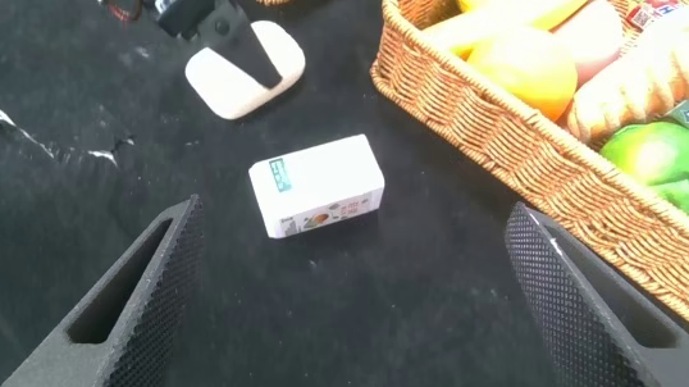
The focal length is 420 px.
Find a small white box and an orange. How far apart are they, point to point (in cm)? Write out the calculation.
Small white box: pixel (316, 185), depth ≈ 26.5 cm
Orange: pixel (524, 59), depth ≈ 26.7 cm
Gap across the image ≈ 15.7 cm
Depth gap = 26.7 − 26.5 = 0.2 cm
Straight-line distance = √(gap across the image² + depth gap²) = √(15.7² + 0.2²) = 15.7 cm
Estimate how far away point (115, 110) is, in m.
0.326
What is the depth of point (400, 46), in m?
0.300
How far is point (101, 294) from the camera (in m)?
0.086
